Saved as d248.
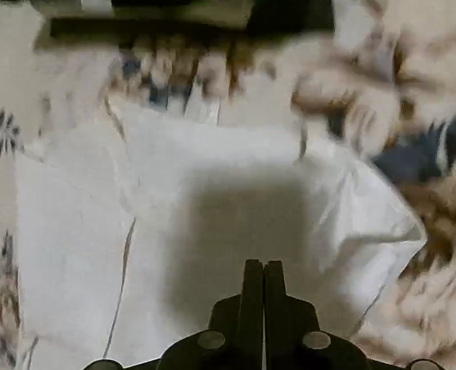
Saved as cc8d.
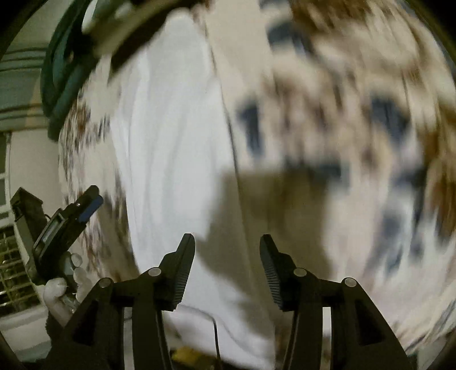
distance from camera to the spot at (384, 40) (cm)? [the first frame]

22.9 centimetres

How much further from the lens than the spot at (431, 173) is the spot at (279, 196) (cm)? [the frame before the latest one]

4.7 centimetres

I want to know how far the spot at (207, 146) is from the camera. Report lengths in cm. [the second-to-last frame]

28.6 centimetres

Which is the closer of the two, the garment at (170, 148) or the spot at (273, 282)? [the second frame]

the spot at (273, 282)

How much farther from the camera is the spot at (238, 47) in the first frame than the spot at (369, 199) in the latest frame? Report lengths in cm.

17.0 centimetres

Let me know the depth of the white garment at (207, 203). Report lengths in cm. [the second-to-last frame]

28.1 centimetres

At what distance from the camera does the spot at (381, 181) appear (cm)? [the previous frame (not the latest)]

21.5 centimetres

